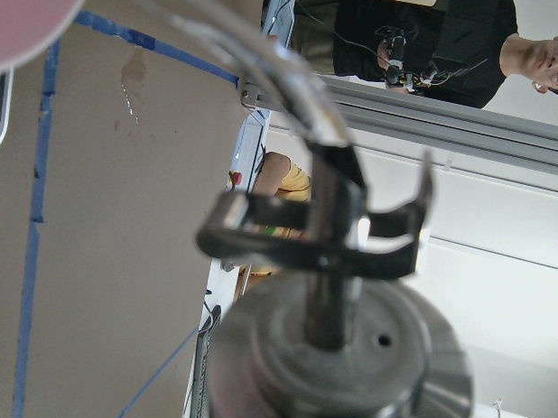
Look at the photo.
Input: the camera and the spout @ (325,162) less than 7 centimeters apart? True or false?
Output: False.
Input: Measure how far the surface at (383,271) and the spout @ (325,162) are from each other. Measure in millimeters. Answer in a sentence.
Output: The surface at (383,271) and the spout @ (325,162) sit about 41 millimeters from each other.
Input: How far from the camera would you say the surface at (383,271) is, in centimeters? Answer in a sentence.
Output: The camera is separated from the surface at (383,271) by 13.9 centimeters.
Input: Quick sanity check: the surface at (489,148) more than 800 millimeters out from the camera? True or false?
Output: False.
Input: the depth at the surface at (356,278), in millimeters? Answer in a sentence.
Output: The camera sees the surface at (356,278) at a depth of 146 millimeters.
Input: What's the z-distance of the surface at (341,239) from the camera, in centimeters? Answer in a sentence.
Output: The range from the camera to the surface at (341,239) is 14.0 centimeters.
